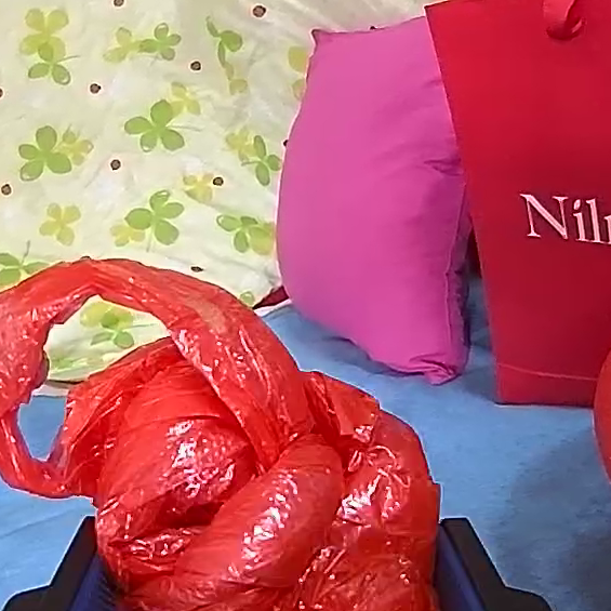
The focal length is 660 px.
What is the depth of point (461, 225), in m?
0.604
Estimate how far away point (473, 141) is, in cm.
43.3
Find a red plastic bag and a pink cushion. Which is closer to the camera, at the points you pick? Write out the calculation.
Red plastic bag: at (268, 515), depth ~ 9.6 cm
Pink cushion: at (370, 193), depth ~ 63.6 cm
Comparison: 9.6 < 63.6
Closer: red plastic bag
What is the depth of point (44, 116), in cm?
109.1
